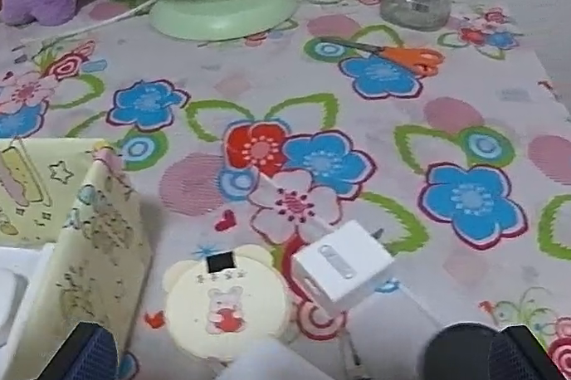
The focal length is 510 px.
**Report the depth value at the cream bear-shaped disc seen at (227, 309). In centimeters, please.**
around 28.3 centimeters

**10 centimeters wide hole, the small white cube charger seen at (344, 271) pass or not**
yes

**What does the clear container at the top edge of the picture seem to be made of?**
It seems to be made of clear glass or plastic.

**At what distance from the camera does the yellow printed fabric basket seen at (107, 230) appear? In centimeters, please.**
around 24.3 centimeters

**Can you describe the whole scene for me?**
A table is covered with a cloth printed with bright blue, red and pink flowers and green leaves. On it are a pale yellow printed box, a cream bear-shaped disc, a white cube-shaped charger and a pair of scissors. Part of a green base, something purple and a clear container can be seen along the back.

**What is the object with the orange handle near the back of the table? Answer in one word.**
Scissors

